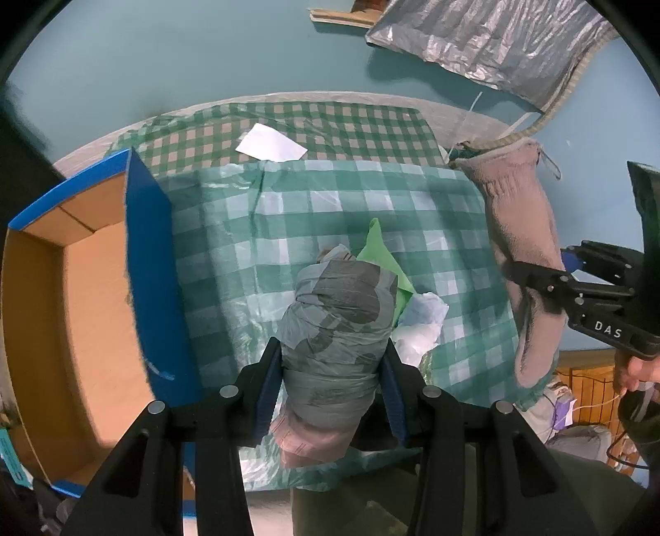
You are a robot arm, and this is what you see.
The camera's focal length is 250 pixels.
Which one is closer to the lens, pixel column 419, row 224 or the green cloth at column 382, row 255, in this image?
the green cloth at column 382, row 255

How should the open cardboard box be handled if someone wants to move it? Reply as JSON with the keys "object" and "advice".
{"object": "open cardboard box", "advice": "Support it from underneath and avoid squeezing the thin sides so they don't bend."}

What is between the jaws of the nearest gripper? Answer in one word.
Bundle

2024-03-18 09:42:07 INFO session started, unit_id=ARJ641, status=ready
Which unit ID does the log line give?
It's ARJ641.

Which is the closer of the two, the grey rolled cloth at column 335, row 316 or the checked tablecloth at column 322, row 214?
the grey rolled cloth

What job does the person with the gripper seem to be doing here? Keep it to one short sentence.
They seem to be sorting or packing bundled cloth items on a covered table beside an open box.

